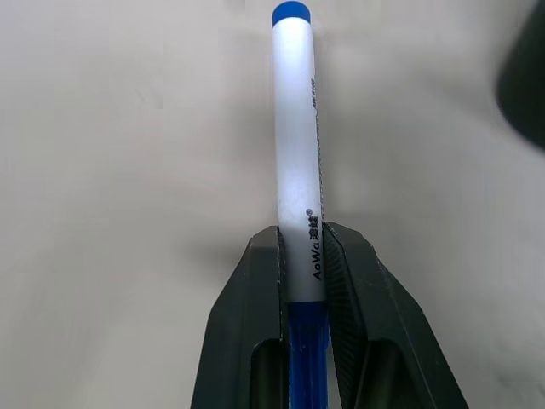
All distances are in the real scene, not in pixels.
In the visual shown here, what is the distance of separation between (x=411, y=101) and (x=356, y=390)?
0.11m

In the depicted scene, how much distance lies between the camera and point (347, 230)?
8.6 centimetres

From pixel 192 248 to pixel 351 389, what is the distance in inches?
2.91

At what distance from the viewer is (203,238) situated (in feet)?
0.40

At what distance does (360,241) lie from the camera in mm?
78

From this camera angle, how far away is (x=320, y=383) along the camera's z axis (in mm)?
86

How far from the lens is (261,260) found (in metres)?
0.07

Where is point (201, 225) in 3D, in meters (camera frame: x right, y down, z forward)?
(-0.027, 0.006, 0.124)

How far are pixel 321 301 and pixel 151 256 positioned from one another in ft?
0.22

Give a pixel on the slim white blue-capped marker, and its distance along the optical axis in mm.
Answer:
[296, 128], 100 mm

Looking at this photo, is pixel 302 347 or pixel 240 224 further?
pixel 240 224

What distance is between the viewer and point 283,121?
0.10 m

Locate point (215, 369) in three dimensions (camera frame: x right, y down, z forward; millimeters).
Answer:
(-10, 27, 56)

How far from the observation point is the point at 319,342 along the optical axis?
87 millimetres

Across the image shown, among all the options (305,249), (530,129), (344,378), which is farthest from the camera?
(530,129)

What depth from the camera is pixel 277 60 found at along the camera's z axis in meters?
0.11
